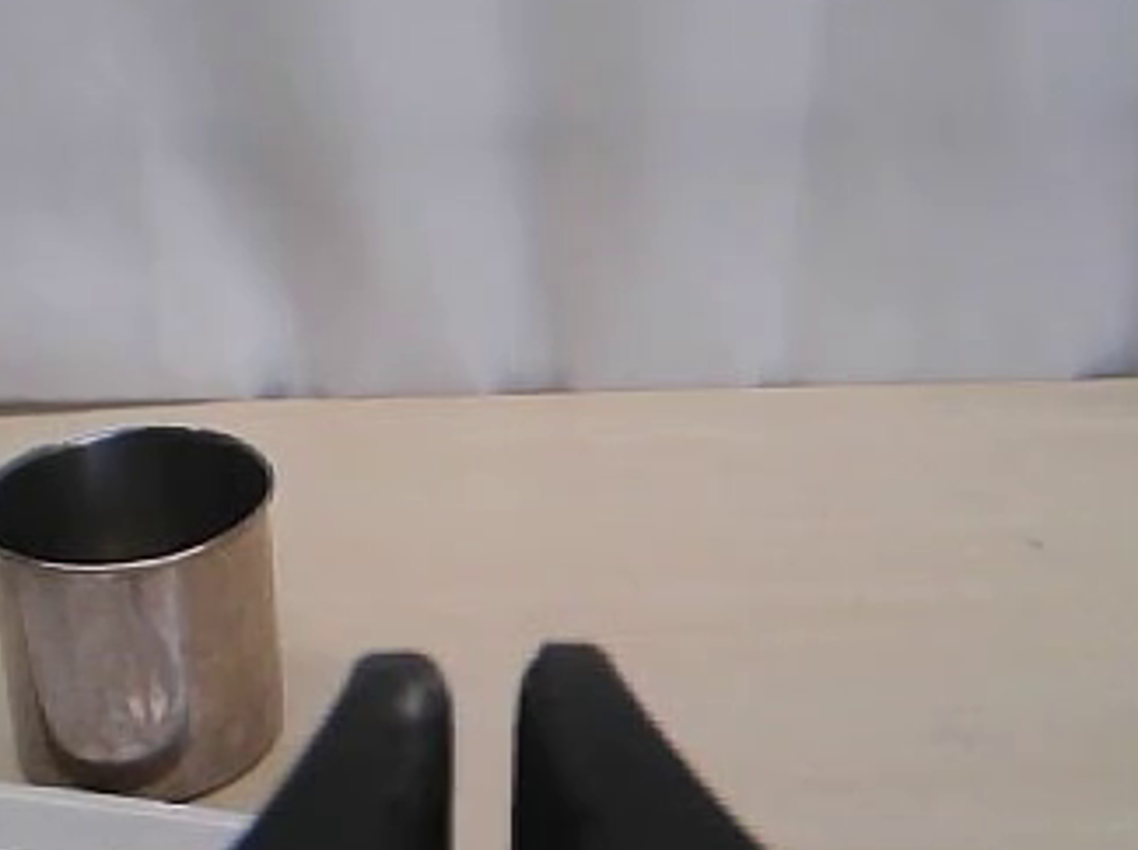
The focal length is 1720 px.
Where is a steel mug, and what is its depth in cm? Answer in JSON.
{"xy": [127, 536], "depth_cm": 52.2}
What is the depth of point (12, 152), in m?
0.688
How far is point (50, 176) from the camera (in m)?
0.693
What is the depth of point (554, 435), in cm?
69.1
